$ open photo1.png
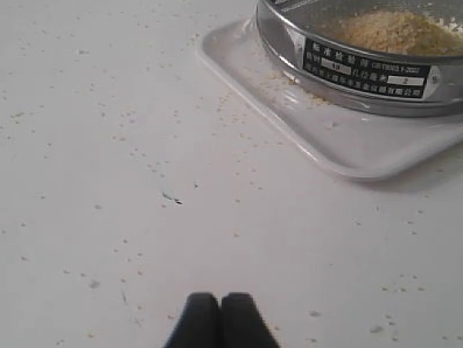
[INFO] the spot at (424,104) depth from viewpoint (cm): 35.1
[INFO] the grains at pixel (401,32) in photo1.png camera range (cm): 38.1
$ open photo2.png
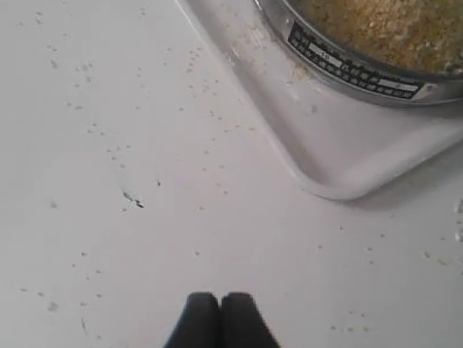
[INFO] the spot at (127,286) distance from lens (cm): 29.0
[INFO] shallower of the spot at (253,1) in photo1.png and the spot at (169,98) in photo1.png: spot at (169,98) in photo1.png
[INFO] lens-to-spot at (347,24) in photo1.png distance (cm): 40.3
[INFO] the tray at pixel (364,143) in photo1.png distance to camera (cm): 34.8
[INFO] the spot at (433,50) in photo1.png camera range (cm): 38.1
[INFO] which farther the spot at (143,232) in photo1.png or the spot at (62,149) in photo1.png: spot at (62,149) in photo1.png
